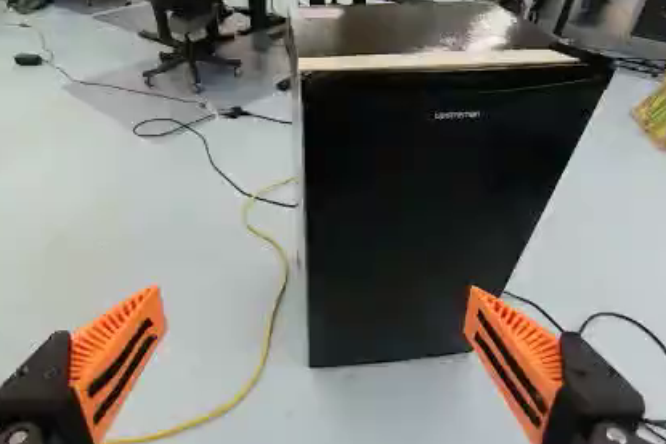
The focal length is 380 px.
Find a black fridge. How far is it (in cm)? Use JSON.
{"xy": [445, 201], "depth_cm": 69.3}
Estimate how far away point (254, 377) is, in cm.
100.1
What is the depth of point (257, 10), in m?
3.470
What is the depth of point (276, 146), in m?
1.904
